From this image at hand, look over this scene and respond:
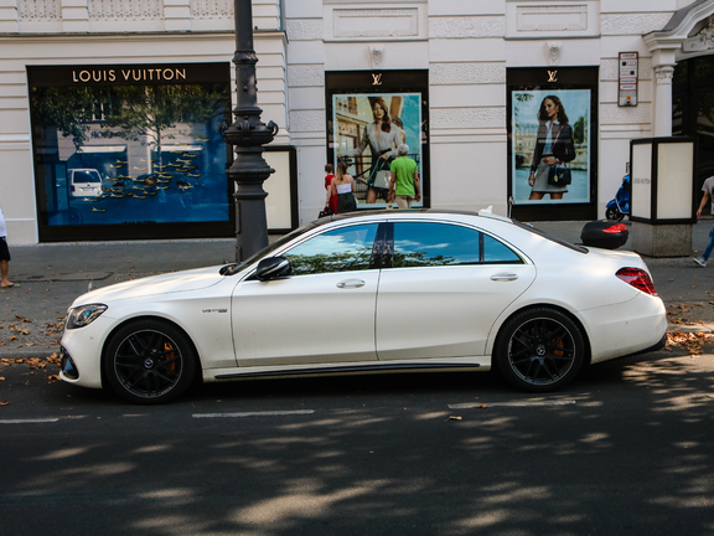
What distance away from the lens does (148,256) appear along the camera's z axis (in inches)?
600

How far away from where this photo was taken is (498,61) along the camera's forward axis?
18719mm

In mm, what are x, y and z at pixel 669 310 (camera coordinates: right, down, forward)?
(3649, 498, 9344)

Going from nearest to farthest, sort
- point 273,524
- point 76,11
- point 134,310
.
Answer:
1. point 273,524
2. point 134,310
3. point 76,11

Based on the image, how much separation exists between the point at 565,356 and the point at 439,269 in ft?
3.93

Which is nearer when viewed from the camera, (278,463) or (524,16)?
(278,463)

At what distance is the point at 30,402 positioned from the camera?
21.2ft

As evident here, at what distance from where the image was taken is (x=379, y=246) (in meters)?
6.31

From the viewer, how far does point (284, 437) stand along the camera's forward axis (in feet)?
17.7

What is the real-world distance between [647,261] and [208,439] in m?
9.51

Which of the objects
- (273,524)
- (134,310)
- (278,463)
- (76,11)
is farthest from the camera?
(76,11)

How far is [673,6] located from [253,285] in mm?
16509

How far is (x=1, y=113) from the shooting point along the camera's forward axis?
57.0ft

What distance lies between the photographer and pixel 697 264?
40.7 feet

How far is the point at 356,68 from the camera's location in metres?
18.7

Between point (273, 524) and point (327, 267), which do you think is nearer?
point (273, 524)

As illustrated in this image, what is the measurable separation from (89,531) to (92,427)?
1.85 m

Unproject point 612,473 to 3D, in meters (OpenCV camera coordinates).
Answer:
(1.46, 1.17, 4.57)

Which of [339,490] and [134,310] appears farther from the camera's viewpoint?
[134,310]

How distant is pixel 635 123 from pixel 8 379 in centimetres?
1592

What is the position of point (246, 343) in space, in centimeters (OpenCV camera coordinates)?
(-85, 57, 614)

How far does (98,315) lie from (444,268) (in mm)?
2691

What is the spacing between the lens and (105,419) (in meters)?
5.89
